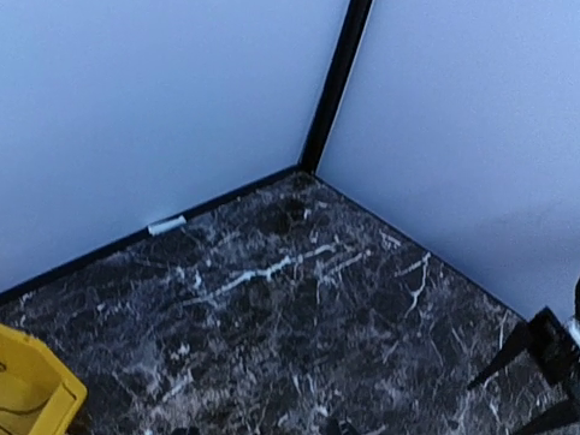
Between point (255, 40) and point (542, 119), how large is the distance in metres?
0.470

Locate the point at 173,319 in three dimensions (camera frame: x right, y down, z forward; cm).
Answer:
(-13.3, 11.7, 45.4)

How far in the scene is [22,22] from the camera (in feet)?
0.945

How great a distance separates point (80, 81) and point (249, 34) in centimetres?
25.8

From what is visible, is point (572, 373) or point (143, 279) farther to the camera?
point (143, 279)

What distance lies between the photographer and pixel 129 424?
13.22 inches

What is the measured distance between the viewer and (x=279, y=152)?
789 mm

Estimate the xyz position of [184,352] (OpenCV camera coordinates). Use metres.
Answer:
(-0.113, 0.147, 0.422)

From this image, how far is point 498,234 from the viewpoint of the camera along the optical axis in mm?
689

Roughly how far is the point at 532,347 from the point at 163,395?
0.365 metres

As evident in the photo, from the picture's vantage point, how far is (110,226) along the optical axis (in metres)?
0.527

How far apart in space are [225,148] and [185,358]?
35.0cm

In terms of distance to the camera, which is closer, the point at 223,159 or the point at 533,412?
the point at 533,412

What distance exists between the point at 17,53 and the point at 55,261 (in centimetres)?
27.8

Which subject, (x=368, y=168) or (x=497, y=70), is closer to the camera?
(x=497, y=70)

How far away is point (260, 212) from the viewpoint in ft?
2.186

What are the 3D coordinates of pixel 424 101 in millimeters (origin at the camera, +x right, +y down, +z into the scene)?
(243, -208, 700)

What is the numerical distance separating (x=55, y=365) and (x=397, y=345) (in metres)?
0.406

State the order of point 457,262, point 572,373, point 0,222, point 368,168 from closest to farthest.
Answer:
point 572,373 → point 0,222 → point 457,262 → point 368,168

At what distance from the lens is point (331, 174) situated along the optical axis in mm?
880

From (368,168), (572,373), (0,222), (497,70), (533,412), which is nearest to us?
(572,373)

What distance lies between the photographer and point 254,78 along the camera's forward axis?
60.7 centimetres

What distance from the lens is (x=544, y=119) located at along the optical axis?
0.575 meters
